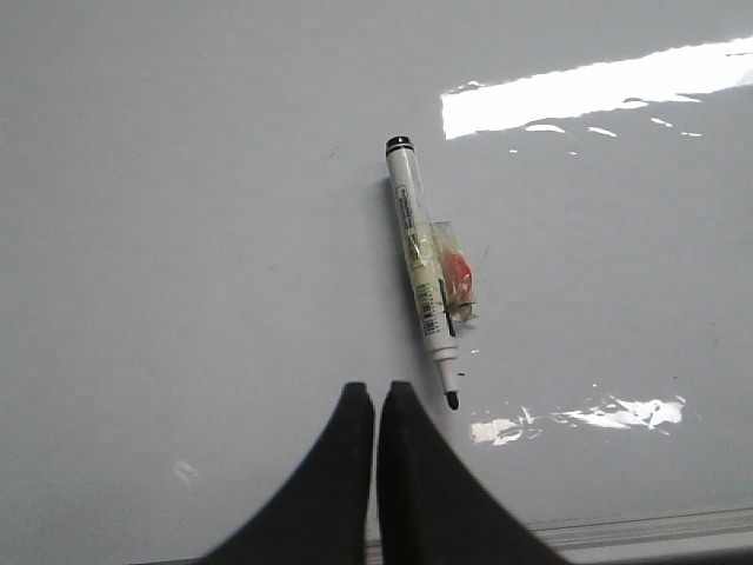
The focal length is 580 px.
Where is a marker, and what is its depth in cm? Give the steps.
Pixel: (421, 261)
Opposite edges: (395, 137), (454, 408)
Size in pixels = sqrt((454 - 395)^2 + (408 - 137)^2) = 277 px
Real size: about 13.4 cm
Distance from the camera = focal length * real size / size in pixels = 580 * 13.4 / 277 = 28.1 cm
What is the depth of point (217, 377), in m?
0.290
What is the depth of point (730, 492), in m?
0.257
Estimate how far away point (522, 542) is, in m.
0.066
